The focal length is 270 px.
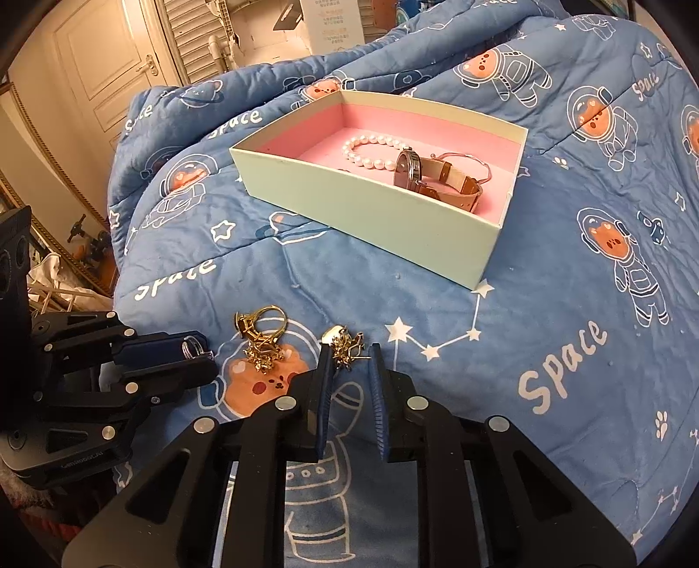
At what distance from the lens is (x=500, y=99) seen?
217 mm

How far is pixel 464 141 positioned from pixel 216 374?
26.7cm

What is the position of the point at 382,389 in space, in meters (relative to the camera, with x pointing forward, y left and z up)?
(0.089, -0.012, -0.038)

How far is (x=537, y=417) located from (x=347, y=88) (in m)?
0.360

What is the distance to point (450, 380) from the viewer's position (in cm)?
11.3

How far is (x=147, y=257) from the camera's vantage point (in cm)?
18.4

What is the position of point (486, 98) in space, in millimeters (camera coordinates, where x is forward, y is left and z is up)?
(226, -158, 210)

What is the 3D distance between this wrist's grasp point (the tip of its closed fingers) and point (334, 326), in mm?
18

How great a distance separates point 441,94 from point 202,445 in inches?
14.29

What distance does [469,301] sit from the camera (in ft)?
0.446

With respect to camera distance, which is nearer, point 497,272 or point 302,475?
point 302,475

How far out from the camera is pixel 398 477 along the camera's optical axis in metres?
0.089

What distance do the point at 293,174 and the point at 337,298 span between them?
8.4cm

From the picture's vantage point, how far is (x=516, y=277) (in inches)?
5.44

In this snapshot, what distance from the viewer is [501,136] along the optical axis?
0.596 ft

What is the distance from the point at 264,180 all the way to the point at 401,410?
0.178 metres

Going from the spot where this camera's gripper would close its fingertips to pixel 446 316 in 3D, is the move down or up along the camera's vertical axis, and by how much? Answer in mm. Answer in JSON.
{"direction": "up", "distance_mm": 19}

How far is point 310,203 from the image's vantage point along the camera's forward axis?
173 mm

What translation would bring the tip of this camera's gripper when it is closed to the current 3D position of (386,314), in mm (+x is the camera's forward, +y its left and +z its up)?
(9, -18, 19)

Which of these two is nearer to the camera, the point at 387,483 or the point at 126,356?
the point at 387,483

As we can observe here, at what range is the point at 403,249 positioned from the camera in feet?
0.497

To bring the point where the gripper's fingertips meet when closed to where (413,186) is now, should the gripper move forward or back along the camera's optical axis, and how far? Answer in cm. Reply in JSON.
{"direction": "forward", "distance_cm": 2.7}

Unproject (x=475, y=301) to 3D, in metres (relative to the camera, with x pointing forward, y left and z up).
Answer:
(0.135, -0.069, -0.011)

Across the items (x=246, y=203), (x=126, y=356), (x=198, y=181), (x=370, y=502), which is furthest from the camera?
(x=198, y=181)

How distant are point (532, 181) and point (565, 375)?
0.176 m

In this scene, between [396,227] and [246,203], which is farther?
[246,203]

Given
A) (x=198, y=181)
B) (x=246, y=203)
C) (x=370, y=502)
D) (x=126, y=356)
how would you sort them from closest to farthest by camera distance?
(x=370, y=502) < (x=126, y=356) < (x=246, y=203) < (x=198, y=181)
